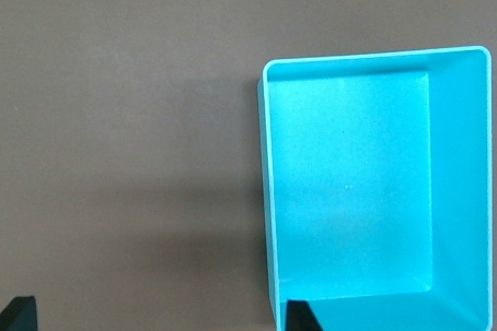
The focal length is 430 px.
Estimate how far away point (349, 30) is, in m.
0.54
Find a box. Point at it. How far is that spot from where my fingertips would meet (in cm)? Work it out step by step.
Where the fingertips would meet: pixel (165, 310), depth ~ 16.4 cm
Box: pixel (377, 139), depth ~ 54.6 cm
Forward = object depth - fingertip depth = 54.6 - 16.4 = 38.2 cm
Right of the fingertips ~ 24.9 cm
Down from the fingertips ~ -8.3 cm
Straight-line distance = sqrt(forward**2 + right**2 + down**2) = sqrt(38.2**2 + 24.9**2 + (-8.3)**2) = 46.3 cm
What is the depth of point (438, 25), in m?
0.54
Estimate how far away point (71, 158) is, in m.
0.55
